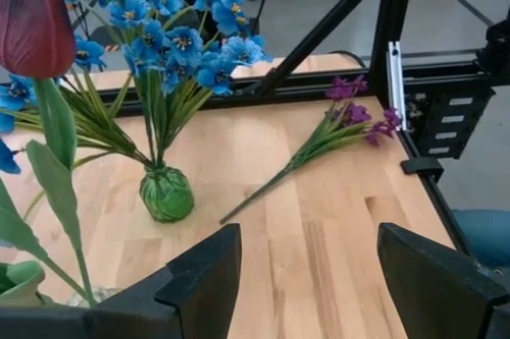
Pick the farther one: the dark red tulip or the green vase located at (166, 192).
The green vase
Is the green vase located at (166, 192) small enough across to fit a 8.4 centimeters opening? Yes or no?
Yes
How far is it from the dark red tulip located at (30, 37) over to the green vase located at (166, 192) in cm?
29.3 centimeters
